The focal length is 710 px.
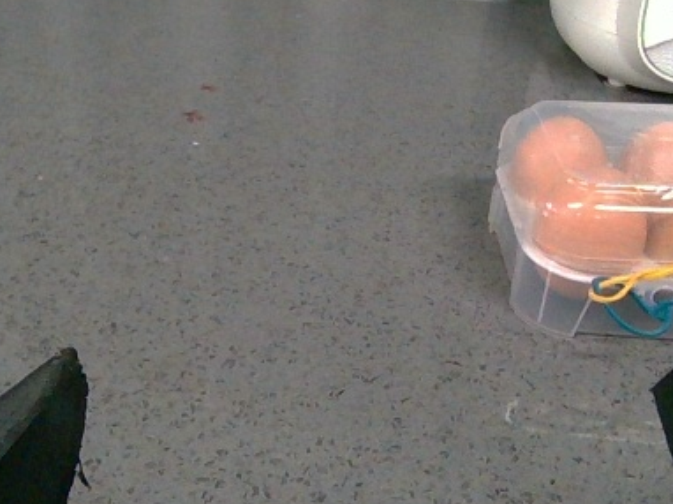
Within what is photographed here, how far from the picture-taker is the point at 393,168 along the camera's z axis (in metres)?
0.397

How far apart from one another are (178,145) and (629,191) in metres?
0.250

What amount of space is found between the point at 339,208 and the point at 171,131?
0.130m

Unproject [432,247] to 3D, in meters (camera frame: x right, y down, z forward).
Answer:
(0.045, -0.002, 0.332)

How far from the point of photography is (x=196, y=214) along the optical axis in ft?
1.132

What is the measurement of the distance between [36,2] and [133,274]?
1.537 feet

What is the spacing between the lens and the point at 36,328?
267mm

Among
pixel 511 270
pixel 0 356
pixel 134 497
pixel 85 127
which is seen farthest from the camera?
pixel 85 127

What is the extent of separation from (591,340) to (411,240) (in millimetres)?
94

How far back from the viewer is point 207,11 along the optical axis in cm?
65.0

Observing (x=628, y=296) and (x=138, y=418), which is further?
(x=628, y=296)

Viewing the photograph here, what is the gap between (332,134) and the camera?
0.431 meters

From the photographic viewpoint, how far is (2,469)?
0.076 meters

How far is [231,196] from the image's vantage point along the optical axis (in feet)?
1.188

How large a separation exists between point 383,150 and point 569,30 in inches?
8.51

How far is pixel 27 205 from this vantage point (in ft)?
1.118

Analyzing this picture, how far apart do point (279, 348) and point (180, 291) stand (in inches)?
2.13

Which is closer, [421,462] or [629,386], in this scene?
[421,462]

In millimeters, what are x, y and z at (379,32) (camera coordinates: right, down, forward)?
(38, -195, 619)

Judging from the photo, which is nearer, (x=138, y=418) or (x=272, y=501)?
(x=272, y=501)

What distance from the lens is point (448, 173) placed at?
39.7 centimetres

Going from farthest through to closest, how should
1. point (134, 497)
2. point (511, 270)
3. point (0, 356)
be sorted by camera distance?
point (511, 270), point (0, 356), point (134, 497)

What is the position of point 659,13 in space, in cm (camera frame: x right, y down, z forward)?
(21.1, -15.6, 45.9)
